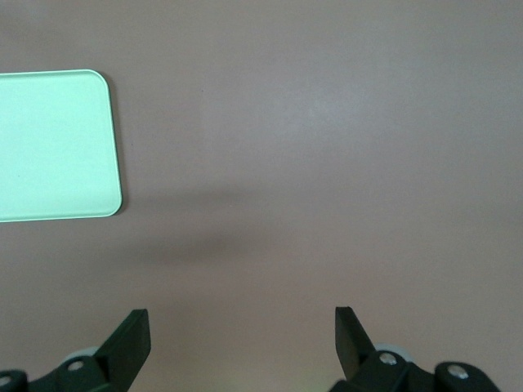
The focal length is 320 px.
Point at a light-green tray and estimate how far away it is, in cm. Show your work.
Position in the image: (59, 162)
Opposite edges: (53, 71), (61, 218)
Size in pixels = sqrt((61 - 53)^2 + (218 - 71)^2) = 147 px
Real size ≈ 26.9 cm
Depth = focal length * real size / size in pixels = 320 * 26.9 / 147 = 58.6 cm
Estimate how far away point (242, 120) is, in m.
0.573
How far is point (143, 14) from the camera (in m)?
0.544
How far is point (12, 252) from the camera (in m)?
0.613
